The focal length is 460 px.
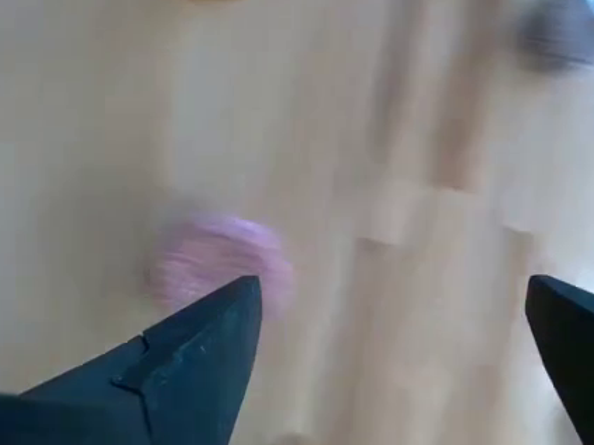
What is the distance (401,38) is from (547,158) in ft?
0.526

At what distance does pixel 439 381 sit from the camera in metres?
0.348

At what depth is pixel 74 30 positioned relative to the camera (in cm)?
23.7

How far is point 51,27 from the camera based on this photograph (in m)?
0.235

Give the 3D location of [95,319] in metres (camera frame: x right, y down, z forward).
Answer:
(-0.102, 0.050, 0.249)

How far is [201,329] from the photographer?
78mm

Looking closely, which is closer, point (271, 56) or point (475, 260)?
point (271, 56)

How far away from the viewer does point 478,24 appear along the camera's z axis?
0.334 metres

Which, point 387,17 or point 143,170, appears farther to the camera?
point 387,17

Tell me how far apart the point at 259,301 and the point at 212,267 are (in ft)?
0.380

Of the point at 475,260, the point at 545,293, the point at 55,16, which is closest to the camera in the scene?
the point at 545,293

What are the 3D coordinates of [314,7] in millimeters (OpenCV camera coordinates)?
(10, -125, 262)

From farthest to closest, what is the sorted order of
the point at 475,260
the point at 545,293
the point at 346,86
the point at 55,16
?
the point at 475,260 > the point at 346,86 > the point at 55,16 > the point at 545,293

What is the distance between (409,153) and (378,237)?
67 millimetres

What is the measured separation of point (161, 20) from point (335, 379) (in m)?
0.255

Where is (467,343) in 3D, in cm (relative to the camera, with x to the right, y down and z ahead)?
(13.7, 9.8, 35.1)

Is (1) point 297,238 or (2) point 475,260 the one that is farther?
(2) point 475,260

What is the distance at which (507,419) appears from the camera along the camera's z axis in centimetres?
36.5

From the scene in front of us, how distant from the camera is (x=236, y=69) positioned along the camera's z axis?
25.4 cm

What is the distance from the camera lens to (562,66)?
353 mm

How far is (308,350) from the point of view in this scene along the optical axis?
32.3cm

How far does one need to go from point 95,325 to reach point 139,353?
198mm

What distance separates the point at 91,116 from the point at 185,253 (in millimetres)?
88
